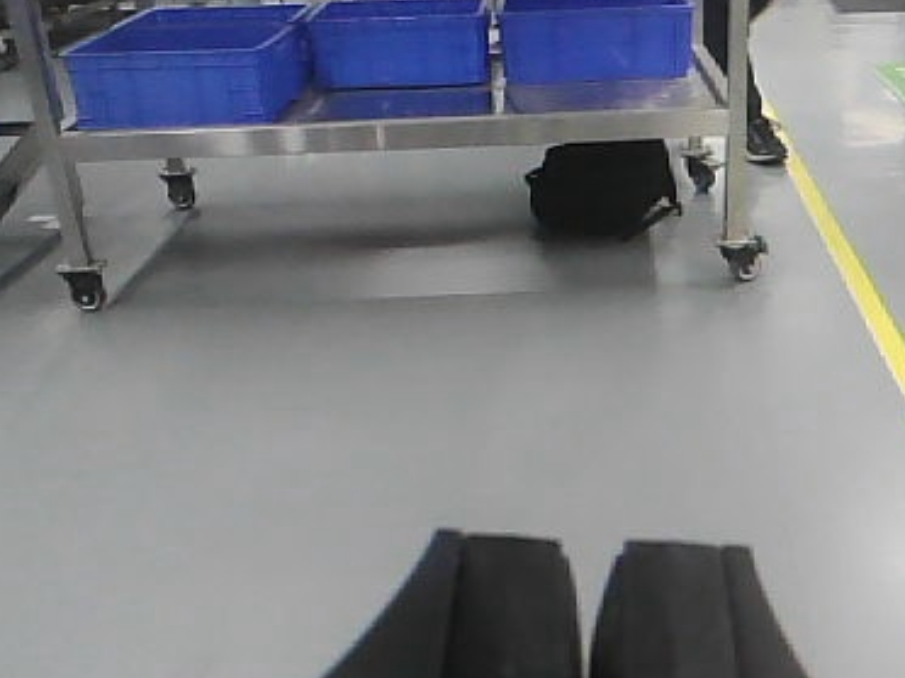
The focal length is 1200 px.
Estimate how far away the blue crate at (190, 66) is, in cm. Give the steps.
True size ≈ 49.7 cm
Opposite edges: (69, 70), (307, 63)
Size in the image = sqrt((307 - 69)^2 + (70 - 63)^2) = 238 px
Distance from the camera = focal length * true size / size in the image = 1200 * 49.7 / 238 = 250.6 cm
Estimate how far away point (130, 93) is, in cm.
247.4
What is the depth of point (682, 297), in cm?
253.8
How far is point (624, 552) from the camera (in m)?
0.121
